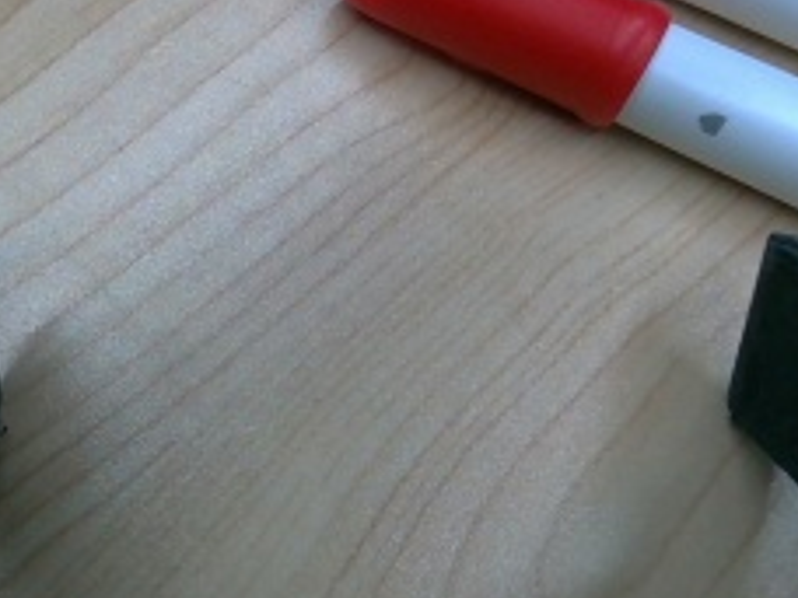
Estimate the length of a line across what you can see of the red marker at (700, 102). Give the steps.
Actual size ~ 1.4 cm
Opposite edges: (679, 151), (725, 49)
Size in the image = sqrt((725 - 679)**2 + (151 - 49)**2) = 112 px
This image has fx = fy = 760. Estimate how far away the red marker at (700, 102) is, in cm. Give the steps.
Depth = focal length * actual size / size in the image = 760 * 1.4 / 112 = 9.5 cm
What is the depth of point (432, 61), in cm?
11.6
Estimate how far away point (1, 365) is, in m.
0.098
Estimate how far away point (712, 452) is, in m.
0.095
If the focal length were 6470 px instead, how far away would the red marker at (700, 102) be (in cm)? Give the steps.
Depth = focal length * actual size / size in the image = 6470 * 1.4 / 112 = 80.9 cm
